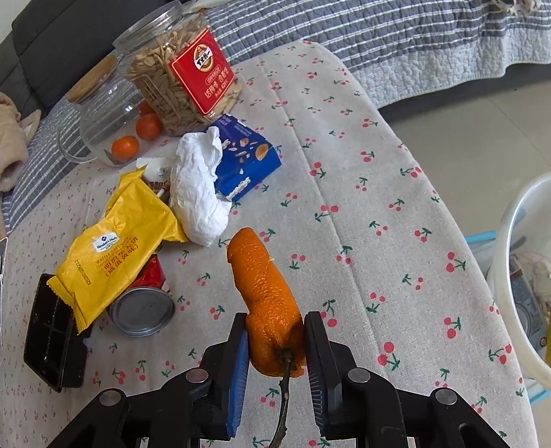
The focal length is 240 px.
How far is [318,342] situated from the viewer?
0.09 m

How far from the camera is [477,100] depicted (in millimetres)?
577

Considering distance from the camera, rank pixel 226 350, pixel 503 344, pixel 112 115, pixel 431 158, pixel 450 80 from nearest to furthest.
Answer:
pixel 226 350 < pixel 503 344 < pixel 112 115 < pixel 450 80 < pixel 431 158

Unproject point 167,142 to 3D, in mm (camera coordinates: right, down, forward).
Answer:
(-136, -104, 326)

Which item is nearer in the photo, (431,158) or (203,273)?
(203,273)

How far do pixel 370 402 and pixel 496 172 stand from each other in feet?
2.13

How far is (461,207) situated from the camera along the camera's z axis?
47.3 cm

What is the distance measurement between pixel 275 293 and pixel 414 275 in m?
0.10

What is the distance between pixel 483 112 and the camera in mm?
555

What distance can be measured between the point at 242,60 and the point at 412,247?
35.8 centimetres

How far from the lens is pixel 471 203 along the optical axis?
0.47 m

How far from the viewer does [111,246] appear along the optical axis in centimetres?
19.5

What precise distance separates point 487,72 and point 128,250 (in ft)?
2.34

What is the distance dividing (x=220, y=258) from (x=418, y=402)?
0.17 m

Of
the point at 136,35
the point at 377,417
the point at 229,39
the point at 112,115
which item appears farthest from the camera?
the point at 229,39

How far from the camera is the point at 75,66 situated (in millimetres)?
613

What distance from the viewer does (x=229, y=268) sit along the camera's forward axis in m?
0.20

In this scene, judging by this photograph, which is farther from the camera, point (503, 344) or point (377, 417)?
point (503, 344)

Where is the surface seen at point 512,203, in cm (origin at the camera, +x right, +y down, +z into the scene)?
(18.9, -2.0, 16.4)

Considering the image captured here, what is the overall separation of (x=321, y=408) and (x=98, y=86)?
1.204ft

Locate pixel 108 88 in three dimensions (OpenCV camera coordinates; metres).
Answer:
(-0.203, -0.169, 0.270)

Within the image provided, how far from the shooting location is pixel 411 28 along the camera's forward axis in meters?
0.36
